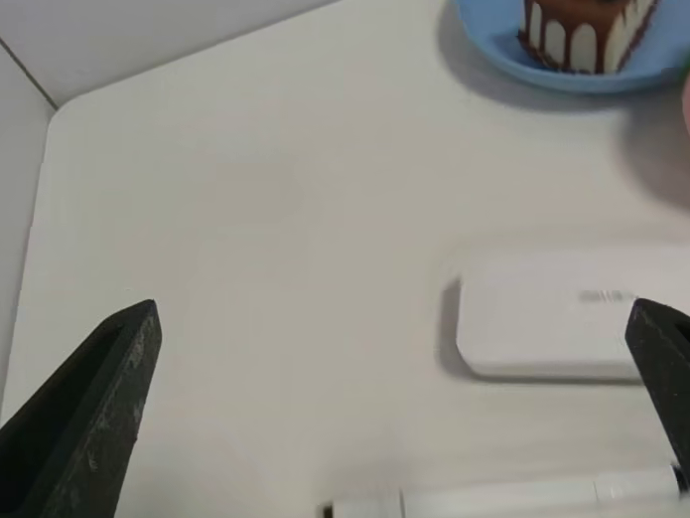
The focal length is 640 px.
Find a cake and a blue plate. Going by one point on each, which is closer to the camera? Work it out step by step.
Cake: pixel (588, 8), depth ≈ 34.2 cm
Blue plate: pixel (483, 5), depth ≈ 42.5 cm
Compare the depths: 34.2 < 42.5
Closer to the camera: cake
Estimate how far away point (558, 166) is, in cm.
35.4
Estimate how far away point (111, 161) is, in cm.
47.4
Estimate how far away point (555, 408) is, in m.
0.287
